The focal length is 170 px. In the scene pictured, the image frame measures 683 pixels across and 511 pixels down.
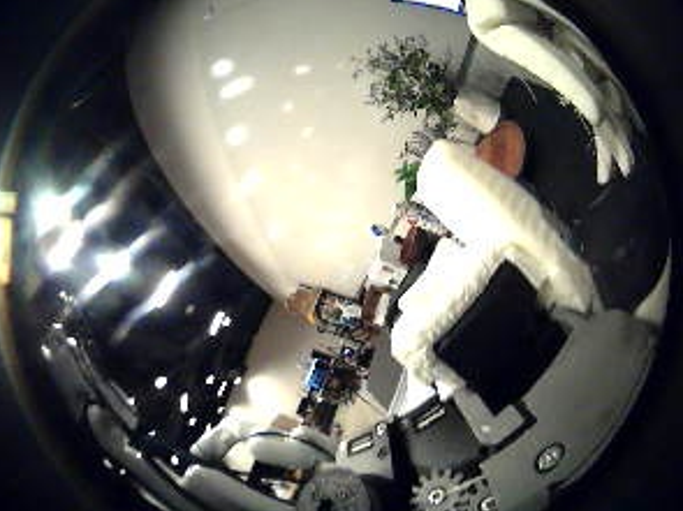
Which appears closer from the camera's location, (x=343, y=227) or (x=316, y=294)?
(x=343, y=227)

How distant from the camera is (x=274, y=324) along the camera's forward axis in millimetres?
5821

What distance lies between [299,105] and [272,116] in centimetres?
19.7

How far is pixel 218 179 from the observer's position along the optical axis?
5.046ft

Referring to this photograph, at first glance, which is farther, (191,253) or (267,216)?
(191,253)

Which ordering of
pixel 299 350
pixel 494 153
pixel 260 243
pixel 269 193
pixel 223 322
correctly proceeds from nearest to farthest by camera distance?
1. pixel 494 153
2. pixel 269 193
3. pixel 260 243
4. pixel 223 322
5. pixel 299 350

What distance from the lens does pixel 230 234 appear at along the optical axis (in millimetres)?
2581

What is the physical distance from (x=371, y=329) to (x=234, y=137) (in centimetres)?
195.2

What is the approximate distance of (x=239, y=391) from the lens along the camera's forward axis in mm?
4273

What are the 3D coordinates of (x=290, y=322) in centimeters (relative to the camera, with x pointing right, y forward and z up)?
(-180.8, 587.7, -236.7)

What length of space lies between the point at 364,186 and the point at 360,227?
355 mm

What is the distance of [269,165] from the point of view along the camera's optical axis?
1038 millimetres

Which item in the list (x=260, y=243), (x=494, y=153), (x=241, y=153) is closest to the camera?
(x=494, y=153)

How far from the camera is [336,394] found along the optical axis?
390.8cm

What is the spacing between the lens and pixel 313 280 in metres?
2.61

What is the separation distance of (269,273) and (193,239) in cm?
173.4

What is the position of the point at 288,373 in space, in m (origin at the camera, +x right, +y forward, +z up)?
(-1.712, 4.790, -3.719)

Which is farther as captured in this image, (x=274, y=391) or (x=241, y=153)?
(x=274, y=391)

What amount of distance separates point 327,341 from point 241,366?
3103 millimetres

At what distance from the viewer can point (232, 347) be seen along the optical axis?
4.45 meters

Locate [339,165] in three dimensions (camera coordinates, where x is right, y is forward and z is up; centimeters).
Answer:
(-1.6, 87.4, 48.3)

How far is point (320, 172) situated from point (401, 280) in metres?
0.77

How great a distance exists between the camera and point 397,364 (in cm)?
55.7
